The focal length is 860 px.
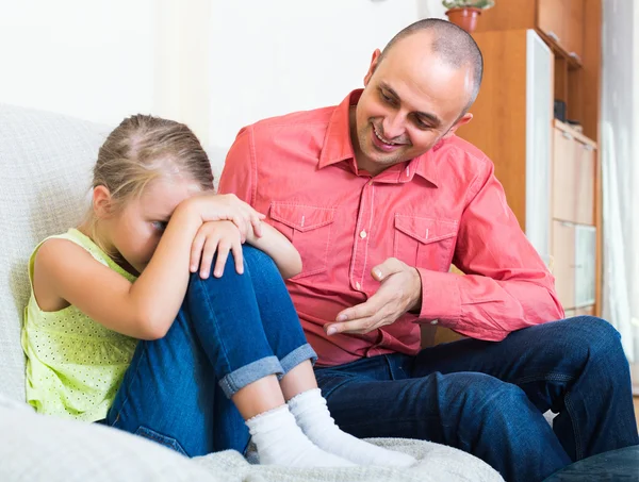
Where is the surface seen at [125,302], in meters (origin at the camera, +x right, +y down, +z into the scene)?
(-0.25, 0.08, 1.11)

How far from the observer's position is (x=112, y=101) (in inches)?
81.3

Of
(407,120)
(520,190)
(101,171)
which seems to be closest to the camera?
(101,171)

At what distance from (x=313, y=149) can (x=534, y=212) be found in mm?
2149

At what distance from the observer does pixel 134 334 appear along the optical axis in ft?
3.61

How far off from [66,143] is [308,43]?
158 centimetres

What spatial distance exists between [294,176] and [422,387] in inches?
20.2

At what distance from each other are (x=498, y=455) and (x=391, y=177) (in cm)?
60

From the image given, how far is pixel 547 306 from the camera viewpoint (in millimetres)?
1562

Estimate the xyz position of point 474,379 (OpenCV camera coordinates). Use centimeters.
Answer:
(22, 20, 124)

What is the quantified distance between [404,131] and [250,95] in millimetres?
1148

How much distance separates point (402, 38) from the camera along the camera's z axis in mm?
1581

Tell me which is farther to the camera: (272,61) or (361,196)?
(272,61)

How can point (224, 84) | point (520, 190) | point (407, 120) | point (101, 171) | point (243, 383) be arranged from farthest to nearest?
1. point (520, 190)
2. point (224, 84)
3. point (407, 120)
4. point (101, 171)
5. point (243, 383)

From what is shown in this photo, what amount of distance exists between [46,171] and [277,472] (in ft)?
2.16

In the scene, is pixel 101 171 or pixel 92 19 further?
pixel 92 19

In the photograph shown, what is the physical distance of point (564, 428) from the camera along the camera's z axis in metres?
1.40

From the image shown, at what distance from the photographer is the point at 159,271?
109cm

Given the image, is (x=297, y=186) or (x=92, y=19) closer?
(x=297, y=186)

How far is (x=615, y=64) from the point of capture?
4789 millimetres

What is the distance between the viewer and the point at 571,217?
4.20m

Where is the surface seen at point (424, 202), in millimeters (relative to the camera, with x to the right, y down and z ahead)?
(198, -72, 1616)

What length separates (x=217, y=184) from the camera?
174cm
